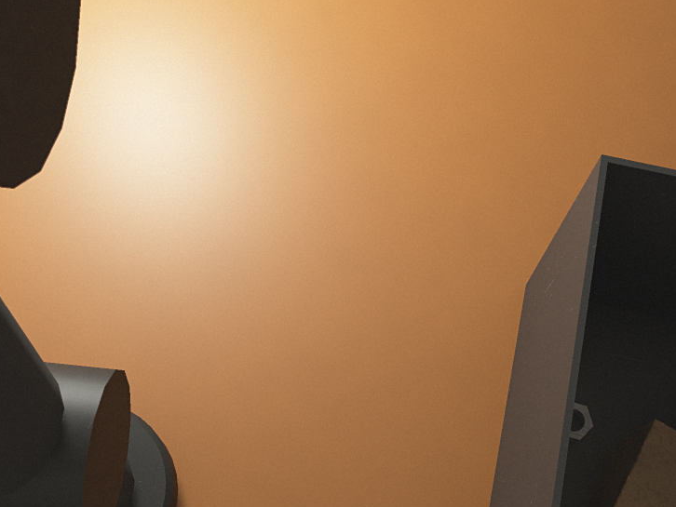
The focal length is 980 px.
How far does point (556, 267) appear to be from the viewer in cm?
63.0

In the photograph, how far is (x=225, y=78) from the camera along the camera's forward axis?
0.824 m

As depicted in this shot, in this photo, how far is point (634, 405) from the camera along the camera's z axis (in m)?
0.724

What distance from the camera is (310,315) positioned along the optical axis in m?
0.749

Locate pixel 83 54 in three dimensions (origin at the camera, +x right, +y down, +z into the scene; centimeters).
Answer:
(-21.5, -16.8, 83.0)

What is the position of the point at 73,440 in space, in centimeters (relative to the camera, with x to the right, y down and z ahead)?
(-12.8, 9.1, 47.6)

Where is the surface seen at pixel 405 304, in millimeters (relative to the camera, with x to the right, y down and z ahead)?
(52, 39, 753)

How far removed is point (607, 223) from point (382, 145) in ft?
0.771

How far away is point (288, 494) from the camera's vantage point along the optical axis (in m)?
0.699

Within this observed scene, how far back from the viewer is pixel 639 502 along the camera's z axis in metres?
0.611

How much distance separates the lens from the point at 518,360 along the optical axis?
71.3cm

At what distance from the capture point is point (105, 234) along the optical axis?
77.0 centimetres

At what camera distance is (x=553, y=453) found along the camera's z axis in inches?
19.98

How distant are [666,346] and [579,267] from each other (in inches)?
9.16
